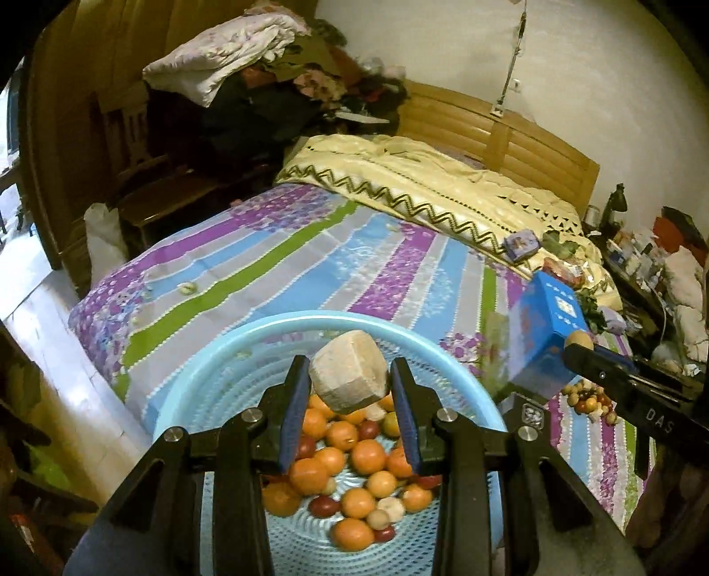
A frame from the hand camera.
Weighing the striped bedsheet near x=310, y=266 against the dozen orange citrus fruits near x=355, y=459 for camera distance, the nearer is the dozen orange citrus fruits.
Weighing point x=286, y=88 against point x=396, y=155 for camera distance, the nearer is point x=286, y=88.
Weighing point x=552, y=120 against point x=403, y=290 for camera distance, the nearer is point x=403, y=290.
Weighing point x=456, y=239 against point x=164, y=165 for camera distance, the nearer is point x=456, y=239.
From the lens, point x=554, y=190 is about 134.0 centimeters away.
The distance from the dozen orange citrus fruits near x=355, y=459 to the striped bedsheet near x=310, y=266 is 39.1 centimeters.
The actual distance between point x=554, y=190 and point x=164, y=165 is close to 227.4 centimeters.
